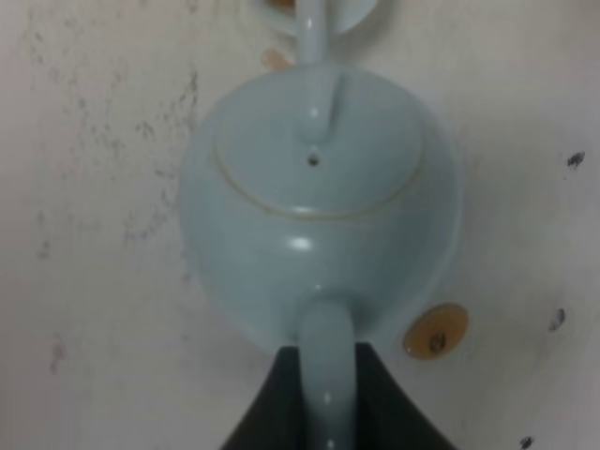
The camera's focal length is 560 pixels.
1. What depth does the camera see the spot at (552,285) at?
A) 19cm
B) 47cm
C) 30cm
C)
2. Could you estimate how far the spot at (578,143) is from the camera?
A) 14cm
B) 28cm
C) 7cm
B)
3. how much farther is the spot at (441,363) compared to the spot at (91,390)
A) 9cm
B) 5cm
B)
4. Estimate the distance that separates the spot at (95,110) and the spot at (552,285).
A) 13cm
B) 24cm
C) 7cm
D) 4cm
B)
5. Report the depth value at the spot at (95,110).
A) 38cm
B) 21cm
B)
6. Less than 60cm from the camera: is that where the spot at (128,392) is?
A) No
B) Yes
B)
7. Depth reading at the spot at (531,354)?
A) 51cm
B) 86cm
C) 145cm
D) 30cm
D)
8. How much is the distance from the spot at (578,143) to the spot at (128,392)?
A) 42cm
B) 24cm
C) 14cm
B)
